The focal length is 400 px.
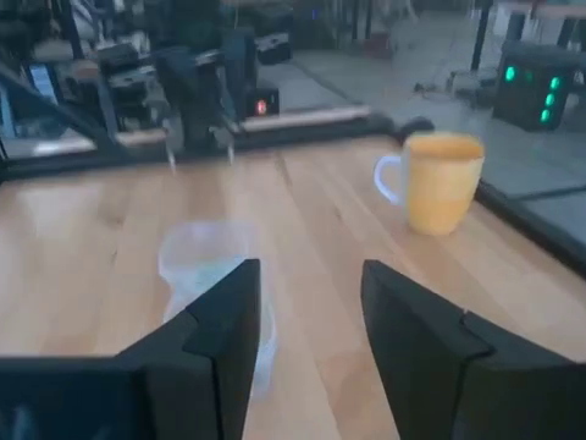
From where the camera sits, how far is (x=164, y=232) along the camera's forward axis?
521 millimetres

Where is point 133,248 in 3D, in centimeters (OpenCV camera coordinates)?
(-20.3, 3.6, 48.8)

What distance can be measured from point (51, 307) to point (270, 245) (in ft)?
0.822

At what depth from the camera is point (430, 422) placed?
7.0cm

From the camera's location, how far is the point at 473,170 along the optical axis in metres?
0.440

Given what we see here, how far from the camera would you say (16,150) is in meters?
0.753

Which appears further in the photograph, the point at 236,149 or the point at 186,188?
the point at 236,149

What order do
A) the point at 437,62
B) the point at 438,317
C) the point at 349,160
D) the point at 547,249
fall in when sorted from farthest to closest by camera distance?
the point at 437,62, the point at 349,160, the point at 547,249, the point at 438,317

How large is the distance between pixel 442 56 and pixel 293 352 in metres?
5.132

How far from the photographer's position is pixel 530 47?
3.719 metres

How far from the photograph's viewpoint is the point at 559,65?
345.8 centimetres

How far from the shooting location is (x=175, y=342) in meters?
0.061

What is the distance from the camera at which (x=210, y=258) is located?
42.5cm

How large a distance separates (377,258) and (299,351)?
0.164 metres

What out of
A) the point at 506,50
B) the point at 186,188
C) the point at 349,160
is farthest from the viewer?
the point at 506,50

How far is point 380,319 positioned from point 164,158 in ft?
2.352

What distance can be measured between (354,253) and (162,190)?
0.345 metres

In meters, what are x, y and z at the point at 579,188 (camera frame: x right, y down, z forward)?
(1.944, -0.212, 2.738)

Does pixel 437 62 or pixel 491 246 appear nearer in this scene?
pixel 491 246

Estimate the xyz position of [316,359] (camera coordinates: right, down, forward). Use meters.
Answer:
(0.020, 0.120, 0.337)

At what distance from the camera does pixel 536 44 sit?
3767 mm

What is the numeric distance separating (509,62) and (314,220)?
398.0 centimetres

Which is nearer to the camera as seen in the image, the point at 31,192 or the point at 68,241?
the point at 68,241
